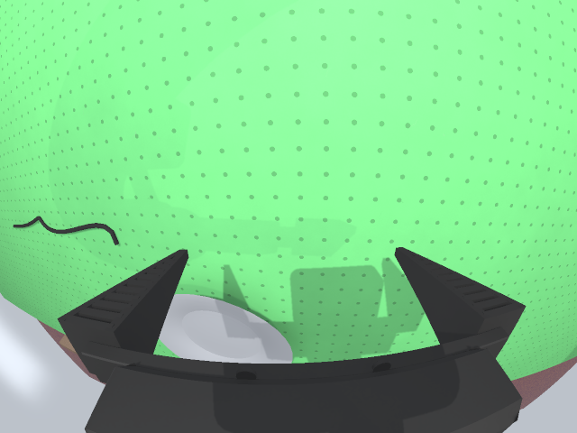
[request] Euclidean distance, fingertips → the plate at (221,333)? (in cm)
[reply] 16.7 cm
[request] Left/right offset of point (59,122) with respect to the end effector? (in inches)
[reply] left 7.6 in
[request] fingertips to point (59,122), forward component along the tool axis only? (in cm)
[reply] 6.4 cm
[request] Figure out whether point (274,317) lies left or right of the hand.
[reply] left
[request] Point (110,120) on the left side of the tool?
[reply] yep
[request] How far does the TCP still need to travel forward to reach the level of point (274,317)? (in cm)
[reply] 6.3 cm
